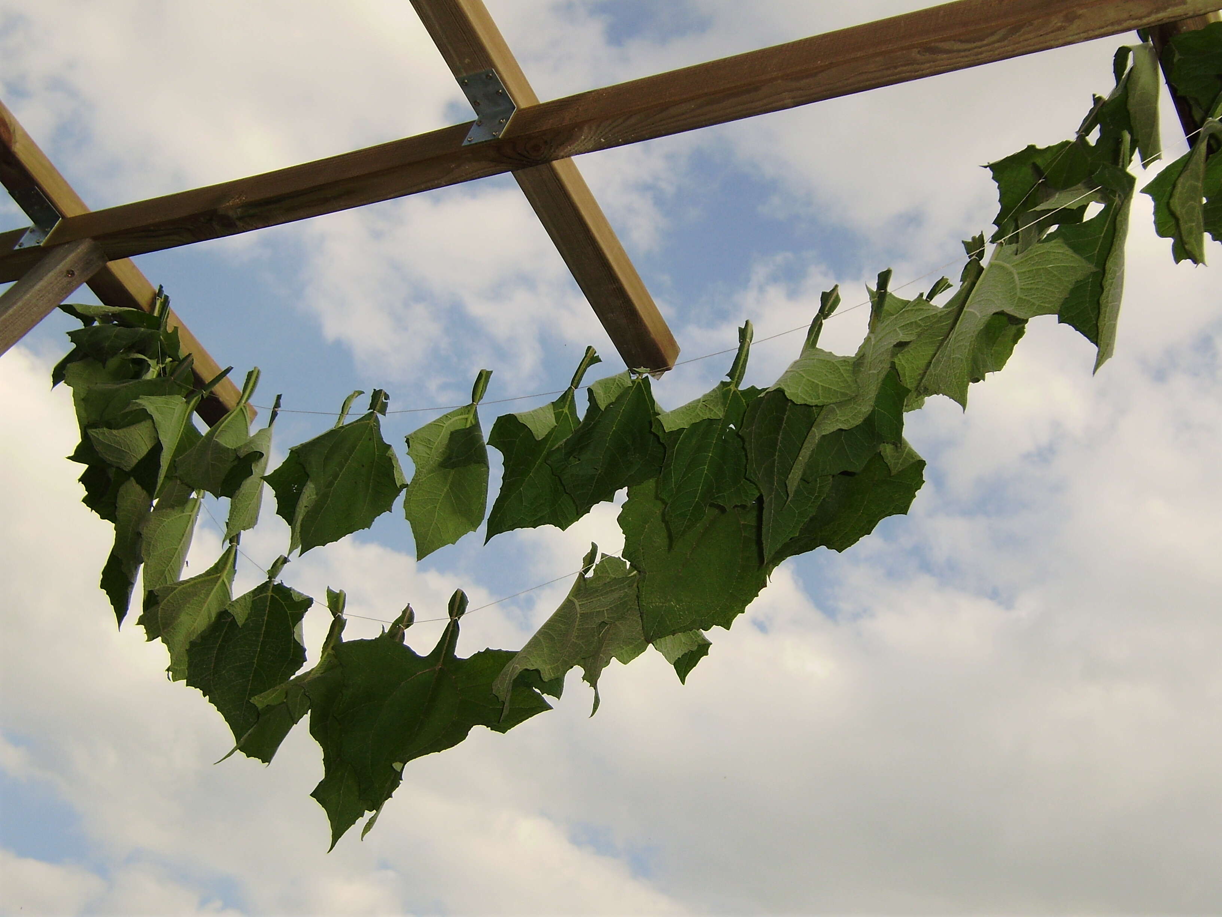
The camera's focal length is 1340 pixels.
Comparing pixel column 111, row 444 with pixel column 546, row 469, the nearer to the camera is pixel column 546, row 469.
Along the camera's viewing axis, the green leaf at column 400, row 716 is 1.5 meters out.
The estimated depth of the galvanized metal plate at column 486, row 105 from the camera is 1.6 meters.
